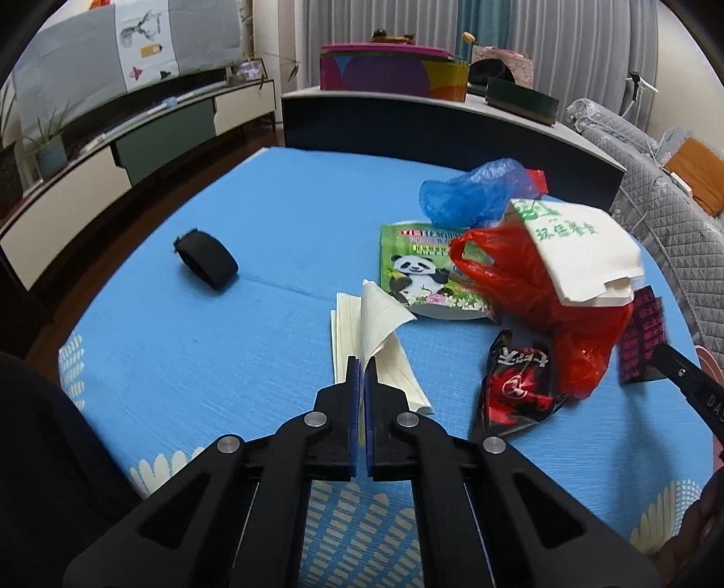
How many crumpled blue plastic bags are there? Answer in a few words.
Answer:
One blue bag
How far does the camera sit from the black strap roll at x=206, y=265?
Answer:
The black strap roll at x=206, y=265 sits about 181 mm away.
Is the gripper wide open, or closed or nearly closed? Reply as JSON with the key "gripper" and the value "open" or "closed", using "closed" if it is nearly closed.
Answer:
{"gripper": "closed"}
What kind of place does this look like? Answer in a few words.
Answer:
A living room in a home
